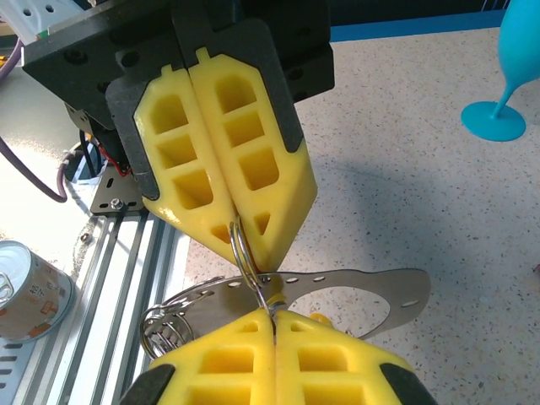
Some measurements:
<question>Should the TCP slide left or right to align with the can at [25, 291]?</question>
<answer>left</answer>
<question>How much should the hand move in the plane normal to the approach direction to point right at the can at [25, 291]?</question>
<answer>left 21 centimetres; down 11 centimetres</answer>
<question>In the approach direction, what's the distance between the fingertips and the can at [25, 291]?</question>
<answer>14 centimetres</answer>
